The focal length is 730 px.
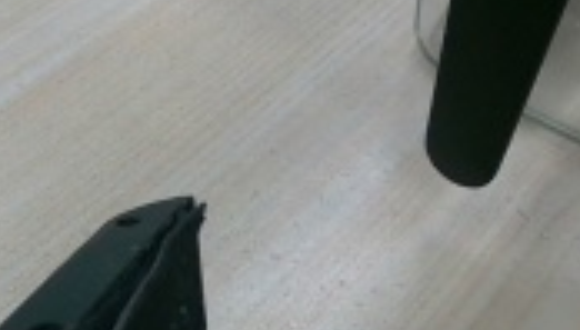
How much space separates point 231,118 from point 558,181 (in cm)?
7.7

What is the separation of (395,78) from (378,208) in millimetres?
38

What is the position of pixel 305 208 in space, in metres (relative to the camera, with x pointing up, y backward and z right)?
(-0.009, -0.158, 0.004)

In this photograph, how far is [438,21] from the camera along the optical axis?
0.165m

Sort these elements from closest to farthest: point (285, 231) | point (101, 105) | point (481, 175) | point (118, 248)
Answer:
point (118, 248), point (481, 175), point (285, 231), point (101, 105)

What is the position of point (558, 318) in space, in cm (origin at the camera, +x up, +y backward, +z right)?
(-3.1, -14.0, 5.4)

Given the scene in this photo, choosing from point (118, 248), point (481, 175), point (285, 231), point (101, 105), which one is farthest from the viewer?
point (101, 105)

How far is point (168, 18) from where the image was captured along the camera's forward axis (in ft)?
0.636

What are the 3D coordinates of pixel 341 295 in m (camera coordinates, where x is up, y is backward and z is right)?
(-0.026, -0.146, 0.011)

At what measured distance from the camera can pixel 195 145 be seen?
0.170 m

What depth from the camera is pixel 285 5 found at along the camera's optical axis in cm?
19.5

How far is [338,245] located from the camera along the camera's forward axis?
0.153 metres

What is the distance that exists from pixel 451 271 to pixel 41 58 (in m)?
0.112

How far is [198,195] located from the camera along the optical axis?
162 millimetres

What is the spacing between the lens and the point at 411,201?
158mm

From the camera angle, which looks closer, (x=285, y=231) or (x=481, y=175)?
(x=481, y=175)

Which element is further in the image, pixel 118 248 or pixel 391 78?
pixel 391 78

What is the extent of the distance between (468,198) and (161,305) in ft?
0.297

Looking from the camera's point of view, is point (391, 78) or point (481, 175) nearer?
point (481, 175)

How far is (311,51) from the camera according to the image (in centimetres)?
18.5

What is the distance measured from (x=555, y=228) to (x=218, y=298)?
73mm

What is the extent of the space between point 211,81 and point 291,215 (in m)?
0.043

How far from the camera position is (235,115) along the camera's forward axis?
0.573 ft
